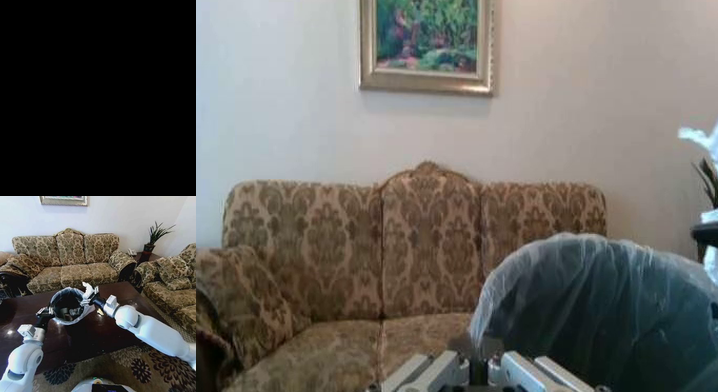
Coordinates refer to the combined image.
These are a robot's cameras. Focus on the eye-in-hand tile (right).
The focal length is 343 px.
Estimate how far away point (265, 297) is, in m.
1.361
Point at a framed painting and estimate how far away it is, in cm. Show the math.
Location: (424, 33)
Edges: (360, 37), (496, 37)
Size in the image = 496 - 360 = 136 px
Actual size ≈ 80.3 cm
Distance = focal length · actual size / size in the image = 343 · 80.3 / 136 = 202.5 cm
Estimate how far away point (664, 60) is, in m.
2.345
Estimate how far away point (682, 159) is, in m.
2.401
